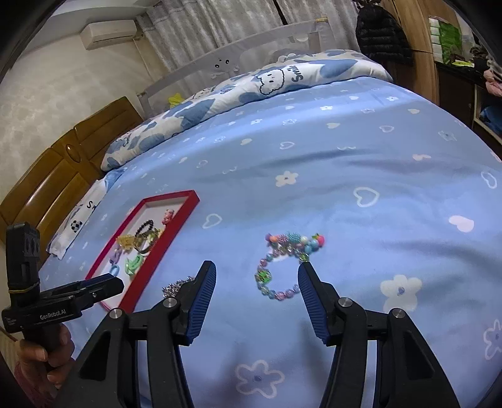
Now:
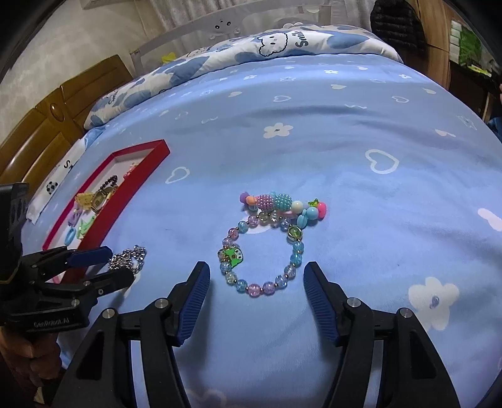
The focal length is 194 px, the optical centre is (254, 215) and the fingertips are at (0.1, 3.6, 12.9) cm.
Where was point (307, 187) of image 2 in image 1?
[311, 225]
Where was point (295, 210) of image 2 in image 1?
[303, 242]
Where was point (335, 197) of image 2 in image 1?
[331, 230]
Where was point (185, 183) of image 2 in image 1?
[220, 228]
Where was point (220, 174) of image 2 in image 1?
[246, 220]
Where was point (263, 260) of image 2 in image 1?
[284, 277]
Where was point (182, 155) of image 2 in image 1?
[211, 203]
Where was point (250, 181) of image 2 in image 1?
[270, 224]
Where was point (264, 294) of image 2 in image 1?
[287, 298]
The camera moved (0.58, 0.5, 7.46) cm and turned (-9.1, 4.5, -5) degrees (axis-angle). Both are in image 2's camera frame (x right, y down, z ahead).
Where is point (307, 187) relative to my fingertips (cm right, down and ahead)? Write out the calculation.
In image 1: (311, 225)
Lens distortion: small
Without the rotation = (311, 225) rotated by (9.1, -4.5, 5) degrees = (295, 198)
Parallax in x = 295 − 307 = -12 px
Pixels from centre = 295 − 254 = 41 px
Depth = (focal length × move right − pixels from centre × move ahead) ÷ parallax = (194 × 0.58 − 41 × 7.46) ÷ (-12) = (112.52 − 305.86) ÷ (-12) = -193.34 ÷ (-12) = 16.1 cm
Right of the camera ≈ 4.6 cm
Down from the camera ≈ -2.4 cm
From the fingertips = (right, down, depth) − fingertips = (4.6, -2.4, 16.1) − (0.1, 3.6, 12.9) = (4.5, -6.0, 3.2) cm
Between the fingers? no
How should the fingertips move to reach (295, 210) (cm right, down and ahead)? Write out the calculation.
In image 1: (303, 242)
Lens distortion: too large to triangulate
Depth by eye ≈ 14.1 cm
Right of the camera = (x − centre x) × depth ÷ focal length = (295 − 254) × 14.1 ÷ 194 = 3.0 cm
Down from the camera = (y − centre y) × depth ÷ focal length = (210 − 215) × 14.1 ÷ 194 = -0.4 cm
From the fingertips = (right, down, depth) − fingertips = (3.0, -0.4, 14.1) − (0.1, 3.6, 12.9) = (2.9, -4.0, 1.2) cm
Between the fingers? no
